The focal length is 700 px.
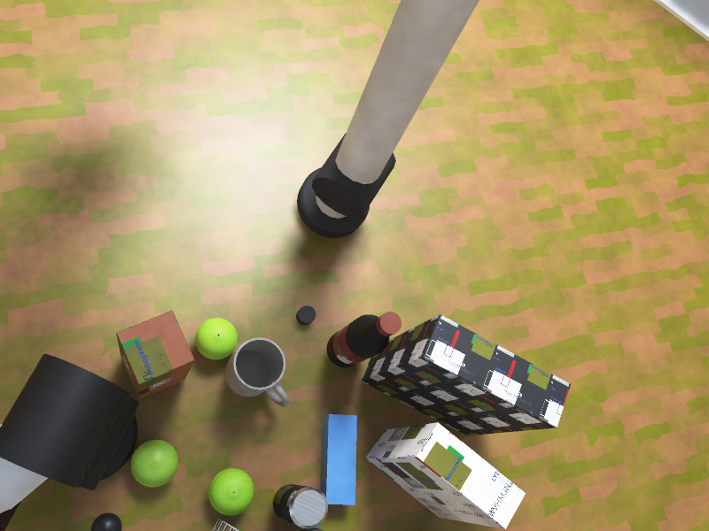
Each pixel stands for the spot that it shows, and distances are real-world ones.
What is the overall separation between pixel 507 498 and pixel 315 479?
30.3 cm

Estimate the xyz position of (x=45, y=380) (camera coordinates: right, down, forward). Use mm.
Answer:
(-324, 121, 739)

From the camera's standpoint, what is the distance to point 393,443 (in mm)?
1030

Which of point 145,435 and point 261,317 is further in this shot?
point 261,317

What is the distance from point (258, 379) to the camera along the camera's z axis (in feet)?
3.57

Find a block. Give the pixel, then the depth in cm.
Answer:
(338, 458), 105.5 cm

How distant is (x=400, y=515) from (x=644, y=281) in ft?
2.13

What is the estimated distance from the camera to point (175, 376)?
946 mm

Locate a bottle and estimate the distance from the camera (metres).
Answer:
(362, 339), 0.985 metres

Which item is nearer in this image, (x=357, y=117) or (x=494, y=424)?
(x=357, y=117)

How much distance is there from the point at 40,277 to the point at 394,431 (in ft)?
1.89

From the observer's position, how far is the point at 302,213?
116.3 centimetres

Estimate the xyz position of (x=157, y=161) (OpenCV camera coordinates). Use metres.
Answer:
(-0.319, -0.168, 1.138)

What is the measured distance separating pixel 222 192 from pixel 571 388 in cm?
69.3

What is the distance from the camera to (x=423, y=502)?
3.596 feet

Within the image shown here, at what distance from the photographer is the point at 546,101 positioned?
1.39 m

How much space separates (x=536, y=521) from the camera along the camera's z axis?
1.16m

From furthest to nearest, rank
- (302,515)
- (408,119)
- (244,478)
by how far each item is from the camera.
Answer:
(244,478), (302,515), (408,119)

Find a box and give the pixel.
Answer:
(446,475)

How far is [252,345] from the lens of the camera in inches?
41.07
